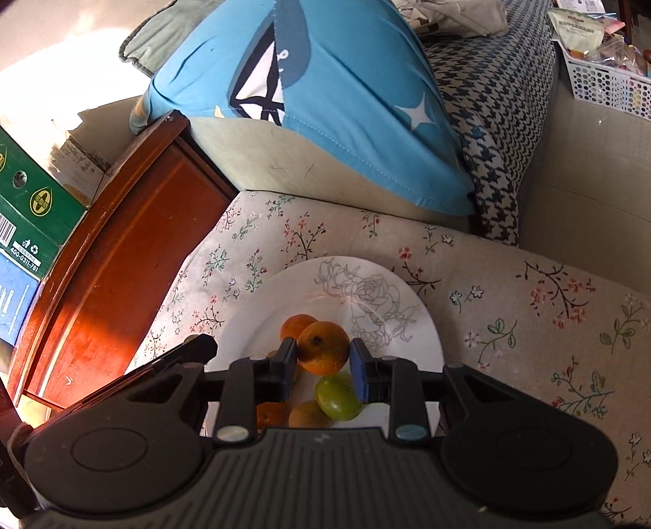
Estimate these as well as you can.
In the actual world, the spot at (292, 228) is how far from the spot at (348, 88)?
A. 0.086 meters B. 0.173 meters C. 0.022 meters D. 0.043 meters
B
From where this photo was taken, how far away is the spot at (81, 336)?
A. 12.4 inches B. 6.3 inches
A
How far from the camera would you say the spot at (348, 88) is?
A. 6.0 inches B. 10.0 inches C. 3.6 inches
A
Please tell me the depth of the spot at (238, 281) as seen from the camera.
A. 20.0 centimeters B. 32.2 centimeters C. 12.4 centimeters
B
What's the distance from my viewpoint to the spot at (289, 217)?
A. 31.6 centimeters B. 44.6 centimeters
A
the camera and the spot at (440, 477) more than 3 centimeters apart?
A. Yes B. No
A
